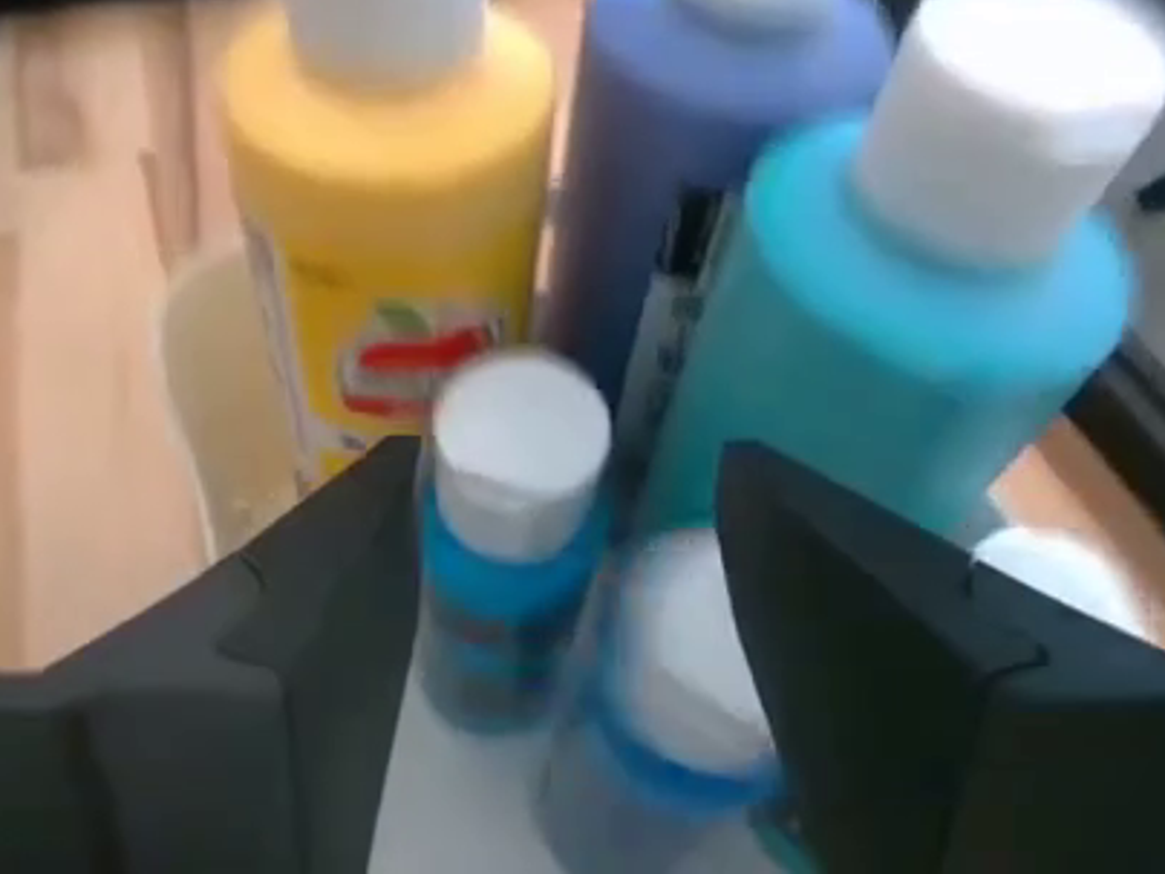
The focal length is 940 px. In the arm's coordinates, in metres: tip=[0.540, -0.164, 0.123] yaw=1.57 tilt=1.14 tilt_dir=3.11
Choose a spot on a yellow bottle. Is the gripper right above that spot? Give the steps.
Yellow bottle: at (384, 82)
Spot straight below the gripper: (513, 855)
Error right in the image ≈ -0.027 m
Error up in the image ≈ 0.052 m
Image right, in the arm's axes = (cos(yaw), sin(yaw)) = (cos(1.57), sin(1.57)) = (0.001, 1.000)
Image up, in the arm's axes = (-sin(yaw), cos(yaw)) = (-1.000, 0.001)
Move = error right × image right + error up × image up = -0.027 × (0.001, 1.000) + 0.052 × (-1.000, 0.001) = (-0.052, -0.027) m
Goal = tip + move = (0.540, -0.164) + (-0.052, -0.027) = (0.488, -0.191) m
Distance to move = √((-0.052)² + (-0.027)²) = 0.059 m
Lined up (within 0.02 m)? 0.059 ≥ 0.02, so no
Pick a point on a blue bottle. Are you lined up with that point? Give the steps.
Blue bottle: at (912, 324)
Spot straight below the gripper: (513, 855)
Error right in the image ≈ 0.035 m
Error up in the image ≈ 0.013 m
Image right, in the arm's axes = (cos(yaw), sin(yaw)) = (cos(1.57), sin(1.57)) = (0.001, 1.000)
Image up, in the arm's axes = (-sin(yaw), cos(yaw)) = (-1.000, 0.001)
Move = error right × image right + error up × image up = 0.035 × (0.001, 1.000) + 0.013 × (-1.000, 0.001) = (-0.013, 0.035) m
Goal = tip + move = (0.540, -0.164) + (-0.013, 0.035) = (0.527, -0.129) m
Distance to move = √((-0.013)² + 0.035²) = 0.037 m
Lined up (within 0.02 m)? 0.037 ≥ 0.02, so no
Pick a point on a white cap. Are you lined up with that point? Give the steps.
White cap: at (1033, 76)
Spot straight below the gripper: (513, 855)
Error right in the image ≈ 0.043 m
Error up in the image ≈ 0.026 m
Image right, in the arm's axes = (cos(yaw), sin(yaw)) = (cos(1.57), sin(1.57)) = (0.001, 1.000)
Image up, in the arm's axes = (-sin(yaw), cos(yaw)) = (-1.000, 0.001)
Move = error right × image right + error up × image up = 0.043 × (0.001, 1.000) + 0.026 × (-1.000, 0.001) = (-0.026, 0.043) m
Goal = tip + move = (0.540, -0.164) + (-0.026, 0.043) = (0.514, -0.121) m
Distance to move = √((-0.026)² + 0.043²) = 0.050 m
Lined up (within 0.02 m)? 0.050 ≥ 0.02, so no
